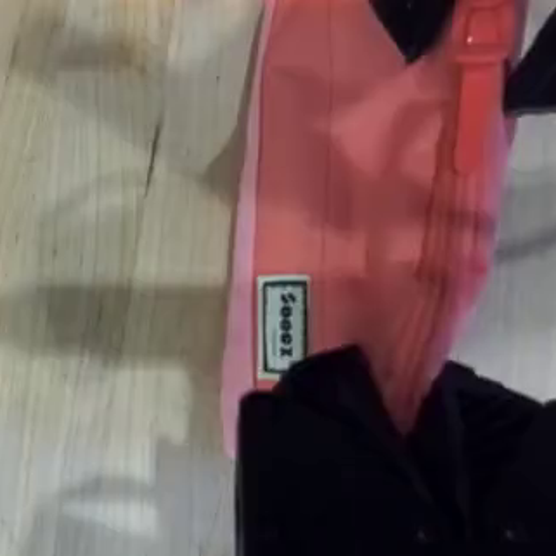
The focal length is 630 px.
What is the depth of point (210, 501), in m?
0.257
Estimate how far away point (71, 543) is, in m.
0.252
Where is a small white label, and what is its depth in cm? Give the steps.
Pixel: (279, 326)
Edges: (258, 327), (307, 327)
Size in pixels = 307 − 258 = 49 px
Actual size ≈ 1.7 cm
Distance from the camera = focal length × actual size / size in pixels = 630 × 1.7 / 49 = 21.9 cm
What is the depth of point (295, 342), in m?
0.222
